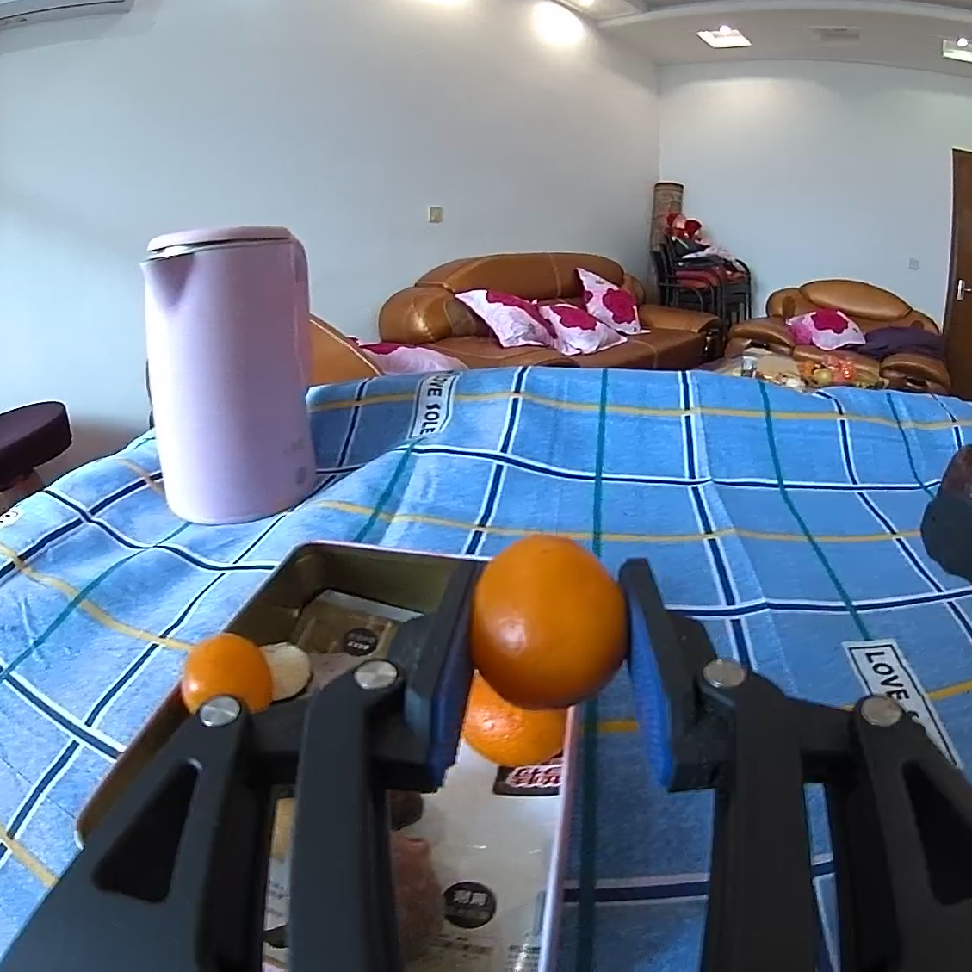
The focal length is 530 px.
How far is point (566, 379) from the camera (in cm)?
48.8
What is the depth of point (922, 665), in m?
0.211
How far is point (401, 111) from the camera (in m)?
2.245
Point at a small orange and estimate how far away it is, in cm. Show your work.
Location: (548, 620)
Endpoints: (472, 622), (627, 622)
Size in the image = 627 - 472 = 155 px
Actual size: about 3.0 cm
Distance from the camera = focal length * actual size / size in the image = 530 * 3.0 / 155 = 10.3 cm
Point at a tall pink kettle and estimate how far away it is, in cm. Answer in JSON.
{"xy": [223, 294], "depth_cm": 29.4}
